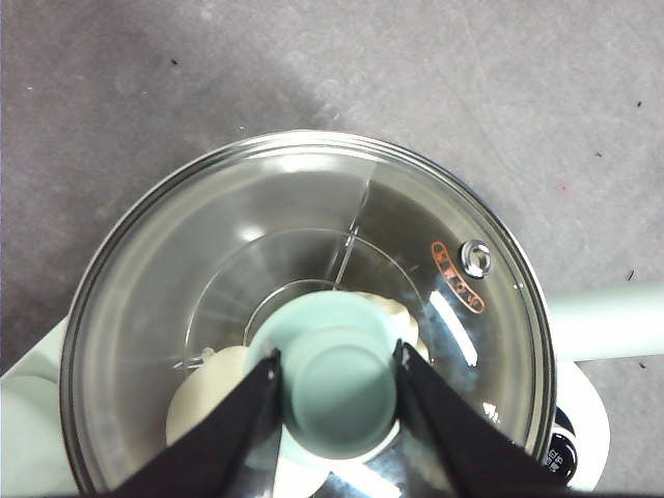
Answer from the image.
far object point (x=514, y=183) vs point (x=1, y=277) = point (x=514, y=183)
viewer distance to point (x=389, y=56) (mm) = 322
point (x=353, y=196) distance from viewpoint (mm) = 176
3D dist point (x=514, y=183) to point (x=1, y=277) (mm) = 327
